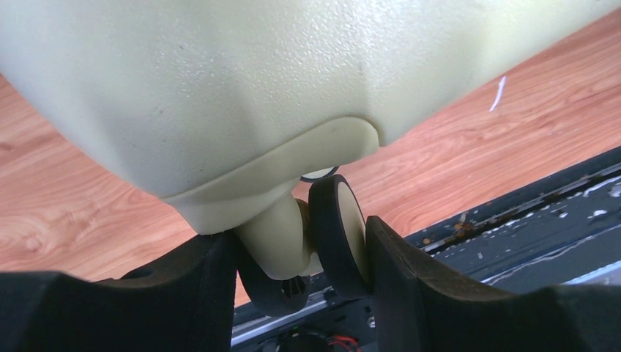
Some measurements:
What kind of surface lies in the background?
A reddish-brown wood-look surface
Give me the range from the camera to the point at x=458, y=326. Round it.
2 inches, roughly.
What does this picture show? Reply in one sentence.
Dark gripper fingers are close around a black-and-cream caster wheel attached to a large, smooth, pale piece, with a wood-look surface behind.
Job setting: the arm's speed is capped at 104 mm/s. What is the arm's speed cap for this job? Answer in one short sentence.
The arm's speed is capped at 104 mm/s.
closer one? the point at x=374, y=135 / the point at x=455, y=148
Should be the point at x=374, y=135.
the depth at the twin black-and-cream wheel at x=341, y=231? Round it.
5 inches, roughly.
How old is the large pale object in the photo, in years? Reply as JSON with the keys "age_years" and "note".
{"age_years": null, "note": "The object's age can't be told from the photo."}
